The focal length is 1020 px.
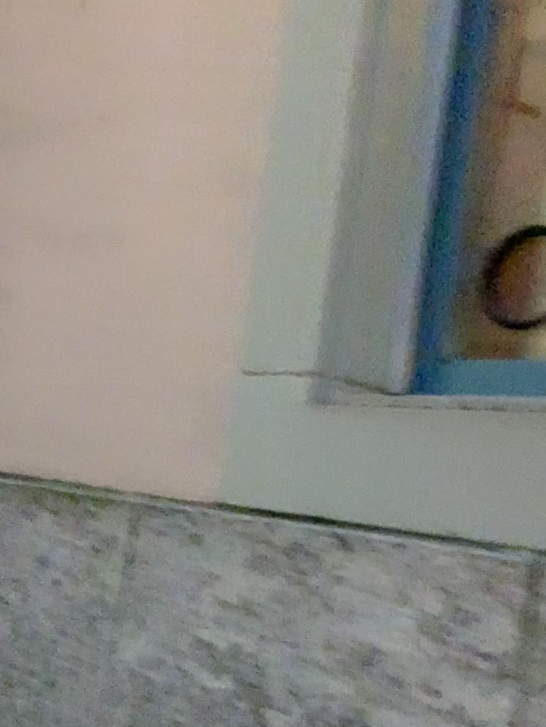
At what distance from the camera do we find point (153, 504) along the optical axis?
4.56 feet

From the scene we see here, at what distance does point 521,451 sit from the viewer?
3.40ft

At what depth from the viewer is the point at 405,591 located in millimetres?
1077

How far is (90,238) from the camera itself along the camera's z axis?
63.9 inches

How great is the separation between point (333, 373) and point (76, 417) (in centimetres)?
49

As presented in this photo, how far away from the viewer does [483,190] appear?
1.38 meters

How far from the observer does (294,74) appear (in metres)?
1.37

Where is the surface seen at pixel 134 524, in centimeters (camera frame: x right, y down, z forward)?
(-19, 22, 139)

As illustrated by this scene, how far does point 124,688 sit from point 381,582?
44 centimetres

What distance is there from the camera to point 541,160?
1.39 m

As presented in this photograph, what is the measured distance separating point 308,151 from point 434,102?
19 cm

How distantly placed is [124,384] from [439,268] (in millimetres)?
484

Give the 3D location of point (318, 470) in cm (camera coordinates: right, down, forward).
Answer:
(5, 13, 122)

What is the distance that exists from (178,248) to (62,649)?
60 cm

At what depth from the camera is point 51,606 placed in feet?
4.85

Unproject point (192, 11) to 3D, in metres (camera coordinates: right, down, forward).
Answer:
(-0.12, -0.52, 1.55)

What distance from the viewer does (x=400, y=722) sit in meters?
1.04
